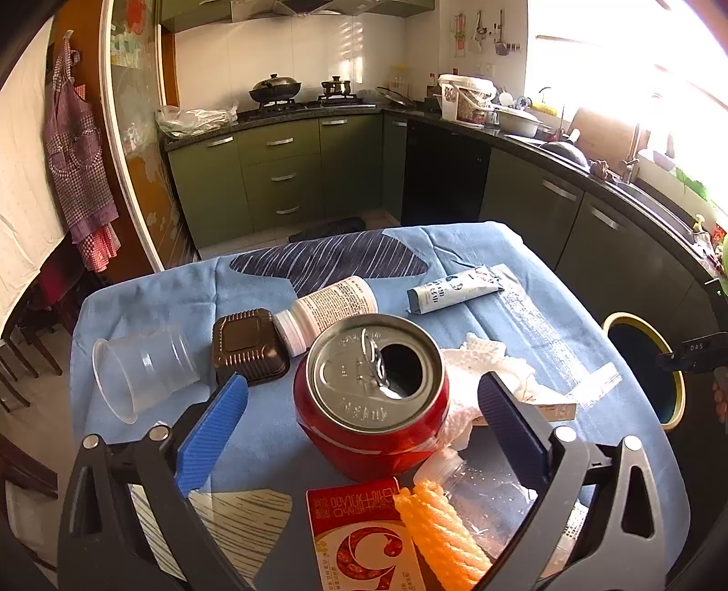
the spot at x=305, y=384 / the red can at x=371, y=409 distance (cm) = 2.7
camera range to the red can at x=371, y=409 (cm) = 9.4
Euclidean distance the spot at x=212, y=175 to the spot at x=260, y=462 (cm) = 157.1
